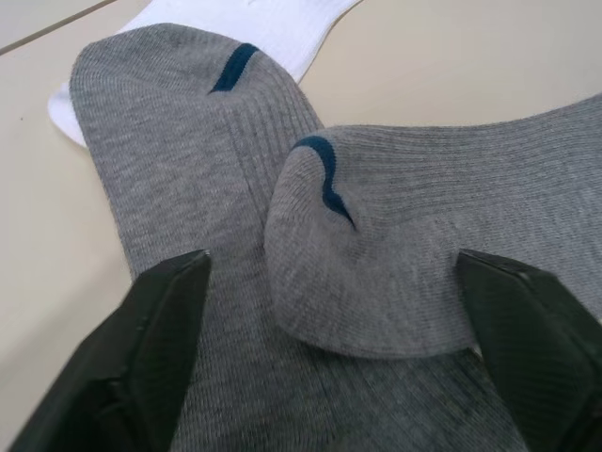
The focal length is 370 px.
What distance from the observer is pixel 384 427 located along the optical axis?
3.23 inches

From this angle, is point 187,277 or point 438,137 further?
point 438,137

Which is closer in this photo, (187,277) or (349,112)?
(187,277)

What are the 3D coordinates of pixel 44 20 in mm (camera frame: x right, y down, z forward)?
(-123, -98, 175)

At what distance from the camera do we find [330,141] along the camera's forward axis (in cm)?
10.3

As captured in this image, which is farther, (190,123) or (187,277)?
(190,123)

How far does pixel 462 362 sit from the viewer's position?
0.292 feet

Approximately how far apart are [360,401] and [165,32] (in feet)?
0.450

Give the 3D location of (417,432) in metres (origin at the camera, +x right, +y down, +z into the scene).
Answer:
(0.026, 0.047, 0.082)

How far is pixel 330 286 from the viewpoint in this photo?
8.4 cm

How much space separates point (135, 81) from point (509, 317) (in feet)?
0.431

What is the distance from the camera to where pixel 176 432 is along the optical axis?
79mm

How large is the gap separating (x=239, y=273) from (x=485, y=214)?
0.245 feet

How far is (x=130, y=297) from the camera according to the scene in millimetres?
69

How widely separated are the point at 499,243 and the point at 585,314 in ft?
0.147

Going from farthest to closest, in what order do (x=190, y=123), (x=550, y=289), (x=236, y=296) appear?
(x=190, y=123), (x=236, y=296), (x=550, y=289)

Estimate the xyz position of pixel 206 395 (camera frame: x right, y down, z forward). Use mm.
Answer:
(-21, 38, 83)

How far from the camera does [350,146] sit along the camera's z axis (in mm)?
106

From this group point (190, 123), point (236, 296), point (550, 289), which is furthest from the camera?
point (190, 123)

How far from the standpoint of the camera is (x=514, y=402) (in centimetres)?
7.1

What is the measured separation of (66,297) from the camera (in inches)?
4.30

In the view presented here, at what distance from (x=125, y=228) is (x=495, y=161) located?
4.61 inches

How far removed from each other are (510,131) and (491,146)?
10mm
